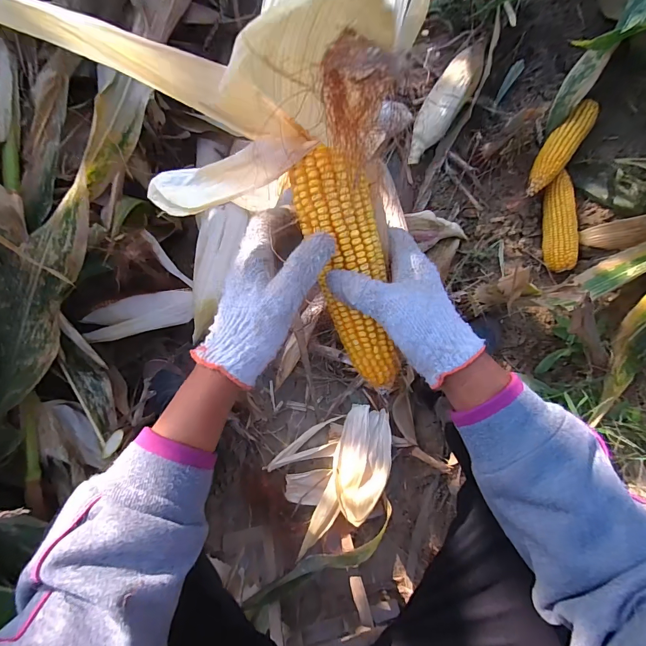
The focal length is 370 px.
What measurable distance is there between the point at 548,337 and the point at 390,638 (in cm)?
62.1

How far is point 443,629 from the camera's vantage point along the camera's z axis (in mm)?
359

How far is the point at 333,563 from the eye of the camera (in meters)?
0.637

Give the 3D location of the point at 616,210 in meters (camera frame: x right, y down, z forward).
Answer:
(0.586, -0.225, 0.733)

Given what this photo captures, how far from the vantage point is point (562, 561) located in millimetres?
256

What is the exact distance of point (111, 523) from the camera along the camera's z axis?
0.226 m

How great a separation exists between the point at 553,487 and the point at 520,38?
34.19 inches

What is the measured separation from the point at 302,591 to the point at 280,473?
0.267 meters

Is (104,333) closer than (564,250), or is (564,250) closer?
(104,333)

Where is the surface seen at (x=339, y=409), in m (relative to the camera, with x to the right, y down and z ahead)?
(0.034, 0.172, 0.733)

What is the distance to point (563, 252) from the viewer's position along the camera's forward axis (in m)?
0.722

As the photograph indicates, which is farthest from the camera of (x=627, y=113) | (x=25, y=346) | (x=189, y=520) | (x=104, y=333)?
(x=627, y=113)

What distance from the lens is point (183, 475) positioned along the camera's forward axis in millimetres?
253

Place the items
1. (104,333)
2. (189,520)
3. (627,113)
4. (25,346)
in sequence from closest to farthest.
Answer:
1. (189,520)
2. (25,346)
3. (104,333)
4. (627,113)

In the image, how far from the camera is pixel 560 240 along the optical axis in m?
0.726

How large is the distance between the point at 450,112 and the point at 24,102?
71.6 cm

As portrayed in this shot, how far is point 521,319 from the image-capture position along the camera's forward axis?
76.5 cm

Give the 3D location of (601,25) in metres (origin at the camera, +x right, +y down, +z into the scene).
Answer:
(0.597, -0.638, 0.790)

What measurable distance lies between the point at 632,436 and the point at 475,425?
0.528 metres

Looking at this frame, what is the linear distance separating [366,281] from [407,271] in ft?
0.131

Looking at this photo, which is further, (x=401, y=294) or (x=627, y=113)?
(x=627, y=113)

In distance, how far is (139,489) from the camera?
0.239 m

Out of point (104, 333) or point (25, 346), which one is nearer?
point (25, 346)
